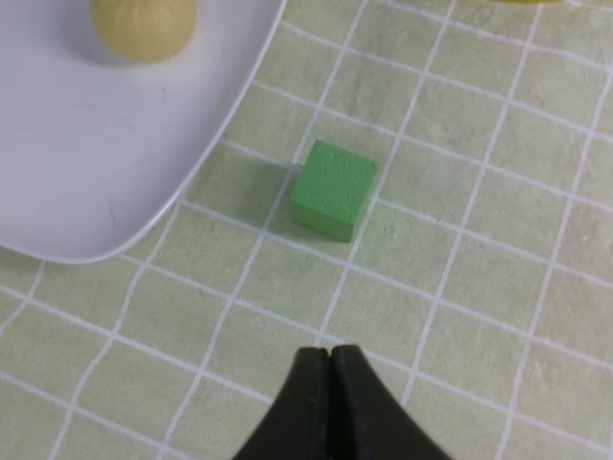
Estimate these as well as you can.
Q: How much distance separates the camera from the cube, in inches? Round it.
A: Estimated at 11 inches.
Q: teleop here, will the cube fit between the pads at 1 inch open?
A: nope
